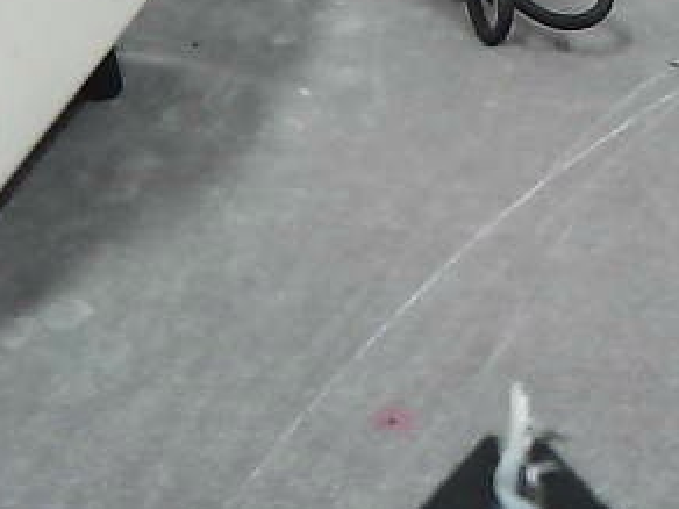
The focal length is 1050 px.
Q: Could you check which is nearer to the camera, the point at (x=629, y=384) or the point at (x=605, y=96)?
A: The point at (x=629, y=384).
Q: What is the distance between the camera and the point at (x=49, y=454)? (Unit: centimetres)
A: Around 29.3 cm.
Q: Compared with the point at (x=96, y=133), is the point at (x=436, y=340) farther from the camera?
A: No.
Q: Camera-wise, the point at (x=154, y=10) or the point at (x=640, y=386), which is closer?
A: The point at (x=640, y=386).
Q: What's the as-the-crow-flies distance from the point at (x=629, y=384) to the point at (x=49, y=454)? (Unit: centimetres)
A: Around 15.9 cm.
